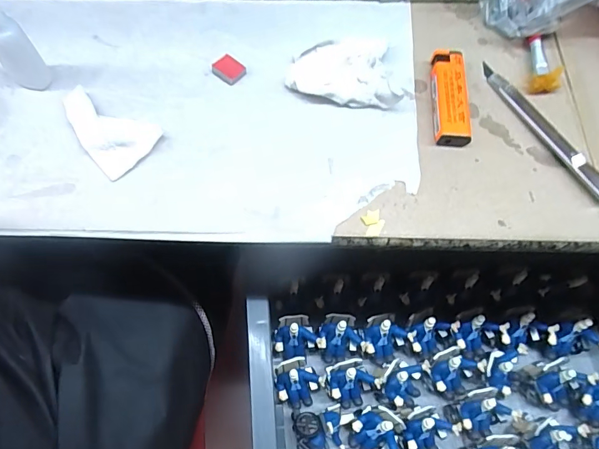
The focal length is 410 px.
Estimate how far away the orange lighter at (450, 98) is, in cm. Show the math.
Endpoints: (446, 50), (453, 146)
Actual span ~ 7.3 cm
Apparent span = sqrt((453 - 446)**2 + (146 - 50)**2) = 96 px
Distance = focal length * actual span / apparent span = 410 * 7.3 / 96 = 31.2 cm
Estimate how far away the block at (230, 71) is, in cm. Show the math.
Endpoints: (215, 60), (241, 79)
Actual span ~ 2.5 cm
Apparent span = sqrt((241 - 215)**2 + (79 - 60)**2) = 32 px
Distance = focal length * actual span / apparent span = 410 * 2.5 / 32 = 32.0 cm
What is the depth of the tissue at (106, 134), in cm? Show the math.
Endpoints: (76, 86), (140, 161)
Actual span ~ 7.4 cm
Apparent span = sqrt((140 - 76)**2 + (161 - 86)**2) = 99 px
Distance = focal length * actual span / apparent span = 410 * 7.4 / 99 = 30.6 cm
